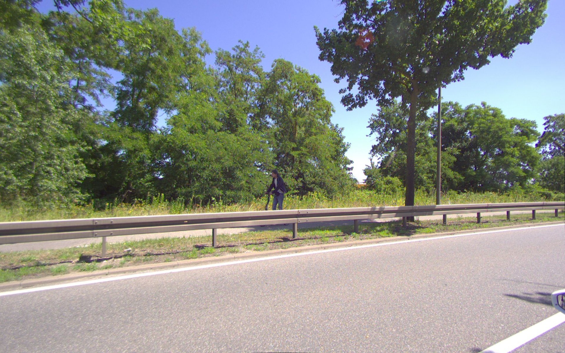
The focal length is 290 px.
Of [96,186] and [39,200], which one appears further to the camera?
[96,186]

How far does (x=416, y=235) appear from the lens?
7.83 m

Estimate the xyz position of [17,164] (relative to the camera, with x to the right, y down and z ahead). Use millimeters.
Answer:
(-10606, -543, 11507)

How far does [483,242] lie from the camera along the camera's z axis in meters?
7.14

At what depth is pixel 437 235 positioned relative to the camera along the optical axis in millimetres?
7884

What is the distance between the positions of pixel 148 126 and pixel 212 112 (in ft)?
14.7

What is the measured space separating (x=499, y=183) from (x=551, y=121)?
26.3 metres

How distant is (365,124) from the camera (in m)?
31.7

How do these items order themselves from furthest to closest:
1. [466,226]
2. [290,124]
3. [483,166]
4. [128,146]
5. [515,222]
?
1. [483,166]
2. [290,124]
3. [128,146]
4. [515,222]
5. [466,226]

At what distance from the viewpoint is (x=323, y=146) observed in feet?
72.6

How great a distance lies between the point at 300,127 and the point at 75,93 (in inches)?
658

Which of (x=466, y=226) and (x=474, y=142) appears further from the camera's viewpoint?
(x=474, y=142)

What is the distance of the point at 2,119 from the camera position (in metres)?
9.49

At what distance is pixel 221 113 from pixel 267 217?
13.0m

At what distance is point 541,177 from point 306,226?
139ft

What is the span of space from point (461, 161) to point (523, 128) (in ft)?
26.3

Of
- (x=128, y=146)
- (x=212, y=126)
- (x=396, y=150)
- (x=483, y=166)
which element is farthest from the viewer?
(x=483, y=166)

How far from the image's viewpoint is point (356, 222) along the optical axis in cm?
967

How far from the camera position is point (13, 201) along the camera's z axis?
10809mm

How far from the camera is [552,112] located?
151ft

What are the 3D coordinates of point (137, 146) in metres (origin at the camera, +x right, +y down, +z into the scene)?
(-8.05, -1.71, 15.83)

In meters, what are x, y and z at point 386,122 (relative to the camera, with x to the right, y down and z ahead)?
(10.50, -5.53, 29.79)

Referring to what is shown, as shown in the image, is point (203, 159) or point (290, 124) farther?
point (290, 124)
